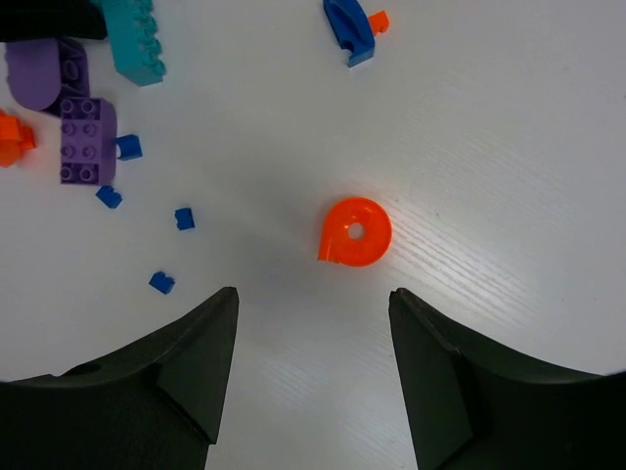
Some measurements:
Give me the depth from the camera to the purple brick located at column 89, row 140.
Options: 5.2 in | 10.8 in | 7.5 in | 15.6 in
10.8 in
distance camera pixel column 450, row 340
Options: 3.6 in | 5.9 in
3.6 in
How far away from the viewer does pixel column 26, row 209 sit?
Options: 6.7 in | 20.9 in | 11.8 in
11.8 in
